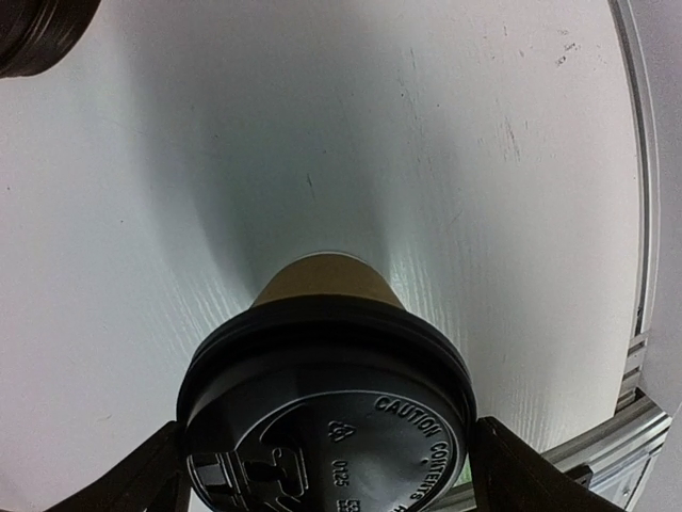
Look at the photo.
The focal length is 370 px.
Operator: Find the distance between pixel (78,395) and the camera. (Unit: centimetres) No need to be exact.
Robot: About 20 centimetres.
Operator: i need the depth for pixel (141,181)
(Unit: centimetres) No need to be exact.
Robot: About 16 centimetres.
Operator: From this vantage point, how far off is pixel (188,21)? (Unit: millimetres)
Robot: About 134 millimetres.
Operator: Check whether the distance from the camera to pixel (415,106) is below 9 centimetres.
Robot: No.
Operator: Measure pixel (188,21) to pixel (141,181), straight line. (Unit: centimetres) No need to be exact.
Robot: About 8 centimetres.
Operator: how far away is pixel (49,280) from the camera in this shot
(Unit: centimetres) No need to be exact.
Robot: About 17 centimetres.
